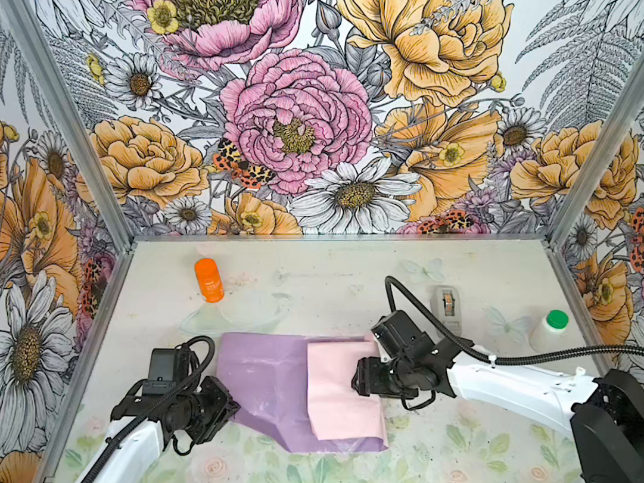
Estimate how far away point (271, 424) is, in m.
0.903
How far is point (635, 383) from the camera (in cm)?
48.3
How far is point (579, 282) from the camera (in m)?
1.193
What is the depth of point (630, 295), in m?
0.995
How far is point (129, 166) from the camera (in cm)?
112.0
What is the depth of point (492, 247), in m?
1.244
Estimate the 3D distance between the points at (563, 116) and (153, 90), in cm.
90.9
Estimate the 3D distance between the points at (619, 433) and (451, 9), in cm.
78.6
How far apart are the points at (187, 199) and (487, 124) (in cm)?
76.4
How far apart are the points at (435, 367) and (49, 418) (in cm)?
80.4
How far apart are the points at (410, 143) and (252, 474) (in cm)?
79.8
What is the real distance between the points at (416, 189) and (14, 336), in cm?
94.0
